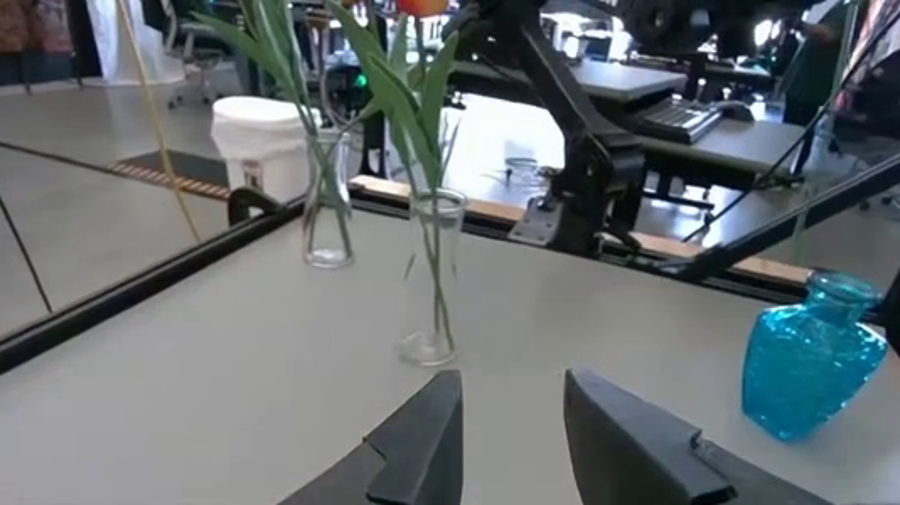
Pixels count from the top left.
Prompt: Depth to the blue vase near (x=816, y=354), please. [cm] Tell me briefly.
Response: The camera sees the blue vase near (x=816, y=354) at a depth of 38.8cm.

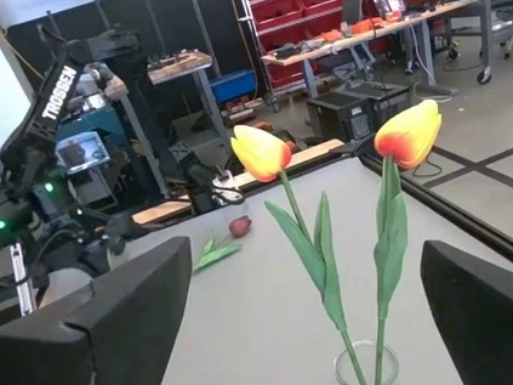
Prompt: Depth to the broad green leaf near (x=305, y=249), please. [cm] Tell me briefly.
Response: The camera sees the broad green leaf near (x=305, y=249) at a depth of 28.7cm.

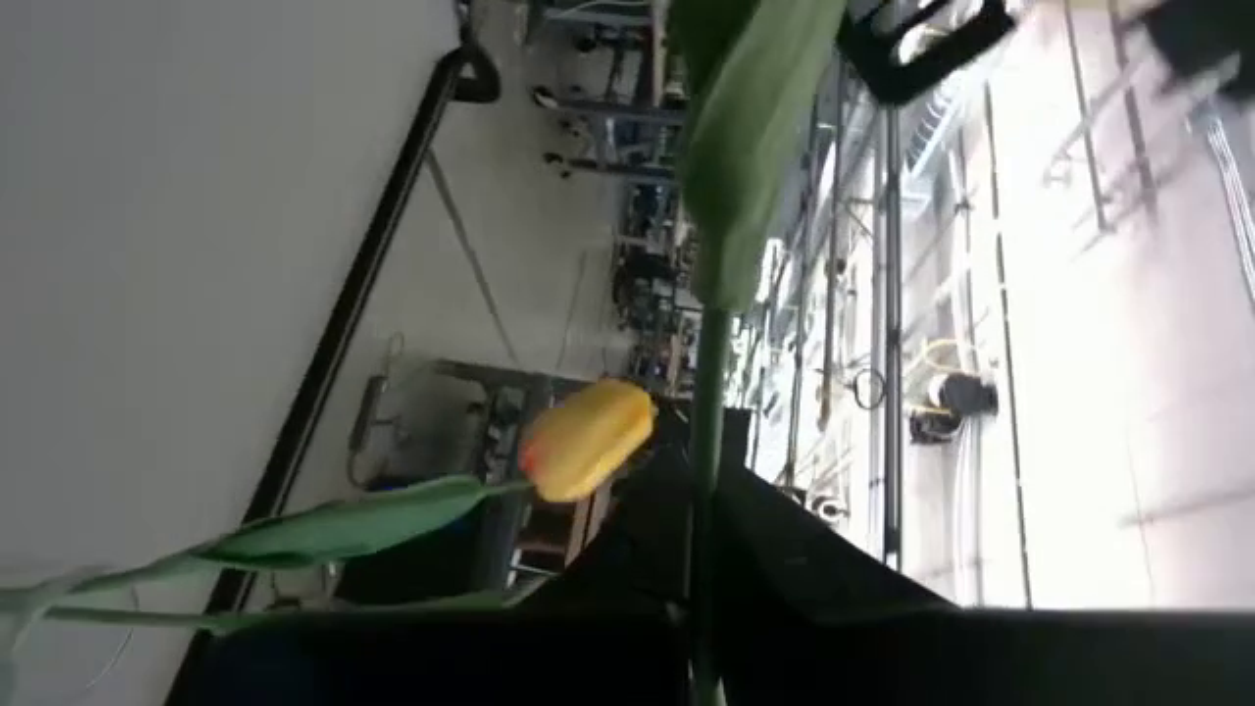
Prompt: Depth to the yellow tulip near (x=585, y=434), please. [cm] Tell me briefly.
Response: The camera sees the yellow tulip near (x=585, y=434) at a depth of 20.8cm.

